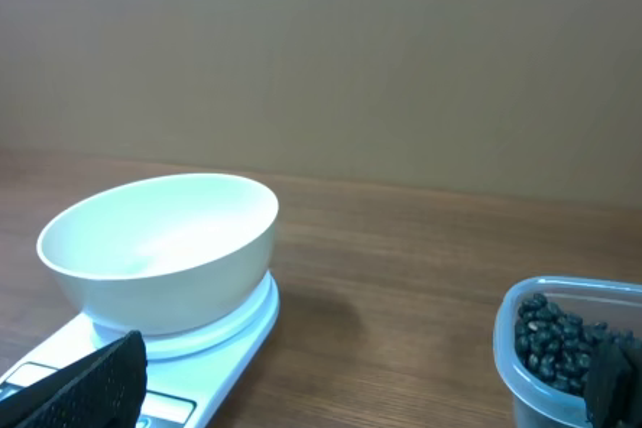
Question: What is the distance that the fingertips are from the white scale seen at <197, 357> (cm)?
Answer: 27.1 centimetres

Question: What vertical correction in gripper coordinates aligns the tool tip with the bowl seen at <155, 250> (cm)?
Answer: down 14.3 centimetres

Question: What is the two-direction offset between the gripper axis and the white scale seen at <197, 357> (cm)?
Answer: left 12.4 centimetres, then down 16.8 centimetres

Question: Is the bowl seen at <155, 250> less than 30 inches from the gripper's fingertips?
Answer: yes

